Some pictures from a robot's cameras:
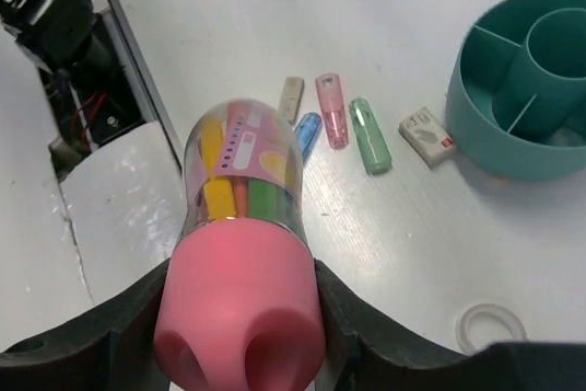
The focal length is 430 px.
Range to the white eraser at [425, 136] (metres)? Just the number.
0.420
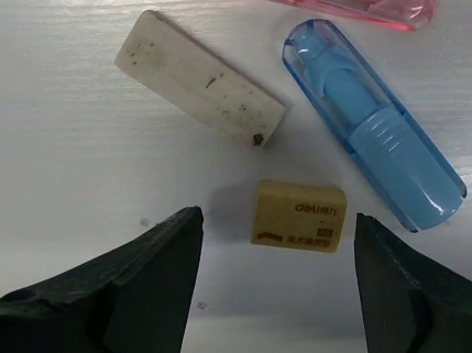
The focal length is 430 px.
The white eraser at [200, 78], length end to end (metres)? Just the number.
0.054
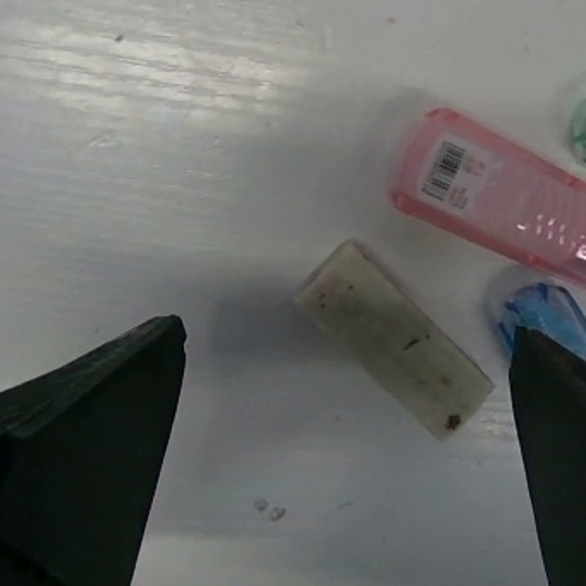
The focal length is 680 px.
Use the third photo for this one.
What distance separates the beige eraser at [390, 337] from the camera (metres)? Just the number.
0.165
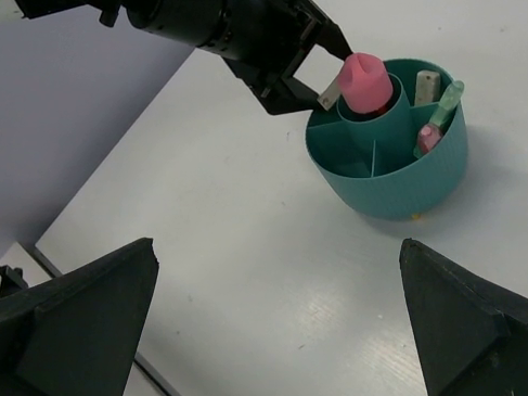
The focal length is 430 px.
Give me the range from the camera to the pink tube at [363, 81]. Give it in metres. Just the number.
0.345
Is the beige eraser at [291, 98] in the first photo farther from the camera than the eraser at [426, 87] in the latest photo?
yes
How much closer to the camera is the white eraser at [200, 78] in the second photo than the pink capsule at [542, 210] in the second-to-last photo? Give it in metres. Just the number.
0.025
